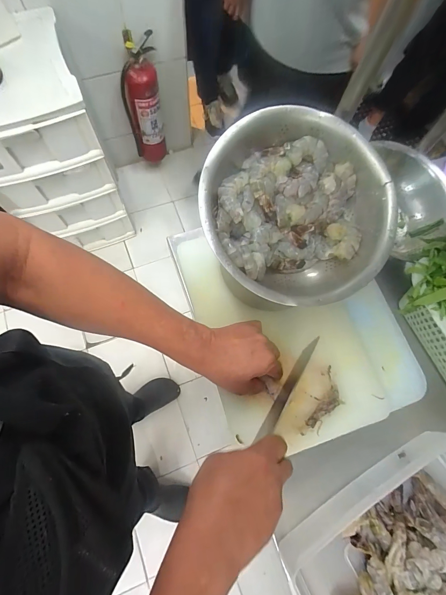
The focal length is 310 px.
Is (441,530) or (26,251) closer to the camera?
(26,251)

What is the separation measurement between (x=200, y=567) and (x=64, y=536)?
0.367 feet

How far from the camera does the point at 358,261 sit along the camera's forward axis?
0.424 metres

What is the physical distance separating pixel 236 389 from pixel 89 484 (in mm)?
209

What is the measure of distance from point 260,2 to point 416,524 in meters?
1.251

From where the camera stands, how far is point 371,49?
346 mm

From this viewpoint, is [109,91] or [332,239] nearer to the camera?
[332,239]

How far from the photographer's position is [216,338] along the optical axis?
41.8 centimetres

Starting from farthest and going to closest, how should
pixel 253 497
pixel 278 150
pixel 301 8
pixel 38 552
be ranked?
pixel 301 8 > pixel 278 150 > pixel 253 497 > pixel 38 552

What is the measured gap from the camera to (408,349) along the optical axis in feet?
1.776

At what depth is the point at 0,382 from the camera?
231 millimetres

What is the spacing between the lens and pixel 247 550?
0.271 metres

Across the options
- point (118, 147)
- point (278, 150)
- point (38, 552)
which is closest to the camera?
point (38, 552)

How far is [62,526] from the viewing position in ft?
0.777

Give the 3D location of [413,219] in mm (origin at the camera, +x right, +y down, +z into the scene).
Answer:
(376, -153, 604)

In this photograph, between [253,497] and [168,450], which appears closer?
[253,497]

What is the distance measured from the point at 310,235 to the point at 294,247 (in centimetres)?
2.9

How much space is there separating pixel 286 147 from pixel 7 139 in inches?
33.30

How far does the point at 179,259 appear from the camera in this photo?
58.2 cm

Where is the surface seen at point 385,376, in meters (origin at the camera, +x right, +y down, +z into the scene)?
(0.276, 0.133, 0.519)

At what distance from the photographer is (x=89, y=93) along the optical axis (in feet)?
4.291

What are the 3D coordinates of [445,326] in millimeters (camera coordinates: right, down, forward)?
(335, 43, 461)

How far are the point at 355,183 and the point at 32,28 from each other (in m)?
1.164
